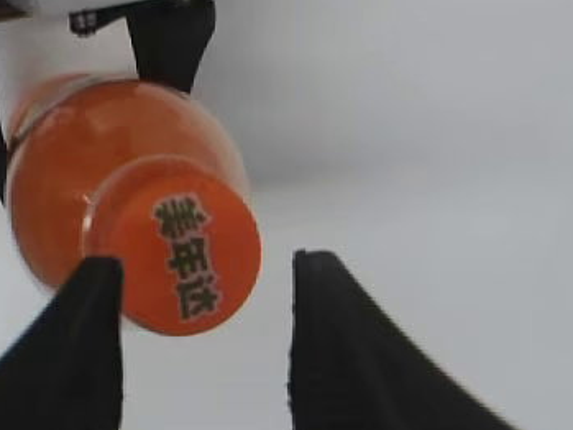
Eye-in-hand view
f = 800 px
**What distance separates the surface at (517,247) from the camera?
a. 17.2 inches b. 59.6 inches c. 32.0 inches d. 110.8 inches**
a

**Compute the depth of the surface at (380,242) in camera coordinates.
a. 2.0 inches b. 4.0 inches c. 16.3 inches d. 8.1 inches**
c

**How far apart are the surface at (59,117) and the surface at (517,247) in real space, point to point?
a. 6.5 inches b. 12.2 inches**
b

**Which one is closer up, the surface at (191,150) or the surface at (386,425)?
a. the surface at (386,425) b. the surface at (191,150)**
a

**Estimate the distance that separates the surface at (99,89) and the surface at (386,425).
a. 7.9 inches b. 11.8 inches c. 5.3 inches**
c

